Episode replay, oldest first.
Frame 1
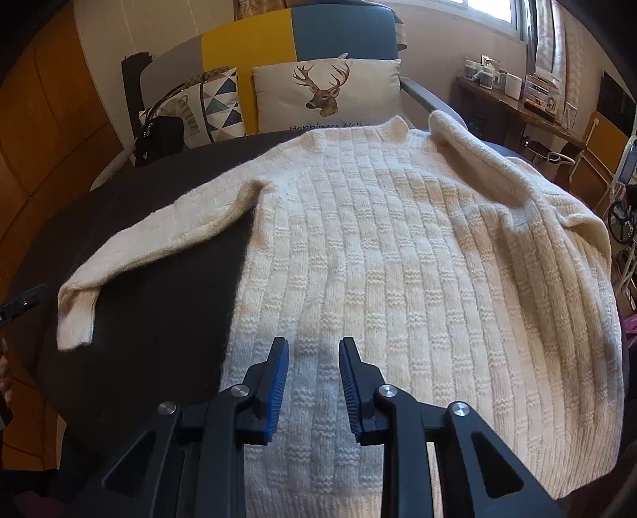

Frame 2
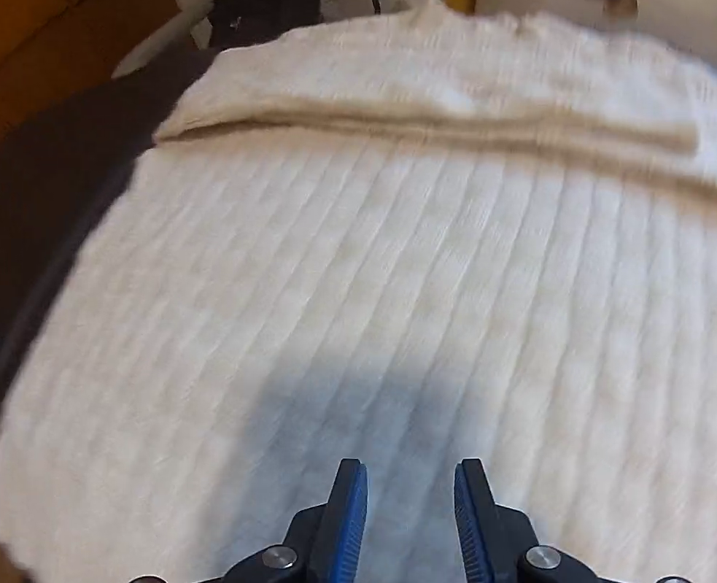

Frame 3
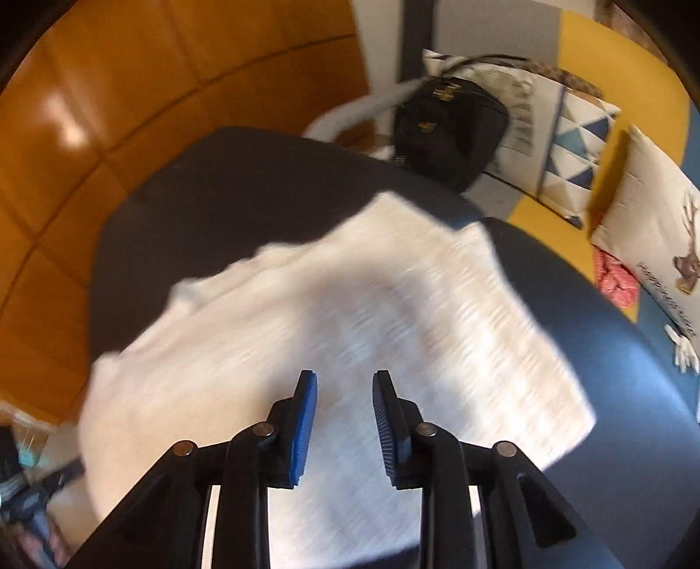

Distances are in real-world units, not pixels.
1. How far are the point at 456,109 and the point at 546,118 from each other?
18.2 centimeters
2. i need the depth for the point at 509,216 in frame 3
49.0 centimeters
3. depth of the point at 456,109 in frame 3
40.5 centimeters
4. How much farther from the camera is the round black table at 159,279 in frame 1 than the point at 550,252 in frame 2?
5.6 centimeters
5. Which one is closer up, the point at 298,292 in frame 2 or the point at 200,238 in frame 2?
the point at 298,292 in frame 2
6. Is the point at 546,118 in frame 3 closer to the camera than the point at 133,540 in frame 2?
no
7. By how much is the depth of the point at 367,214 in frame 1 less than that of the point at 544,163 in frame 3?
12.7 centimeters
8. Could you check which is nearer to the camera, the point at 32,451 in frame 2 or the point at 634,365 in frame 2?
the point at 634,365 in frame 2
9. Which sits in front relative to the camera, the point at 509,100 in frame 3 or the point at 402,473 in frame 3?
the point at 402,473 in frame 3
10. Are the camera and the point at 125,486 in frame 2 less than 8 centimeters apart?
no
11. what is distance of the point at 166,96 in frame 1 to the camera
62.2 centimeters
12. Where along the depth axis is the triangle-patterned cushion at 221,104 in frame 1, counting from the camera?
63.0 centimeters
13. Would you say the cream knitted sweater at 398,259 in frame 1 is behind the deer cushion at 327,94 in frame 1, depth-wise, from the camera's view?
no
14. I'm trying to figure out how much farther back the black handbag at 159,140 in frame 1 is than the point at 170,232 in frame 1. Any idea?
35.0 centimeters
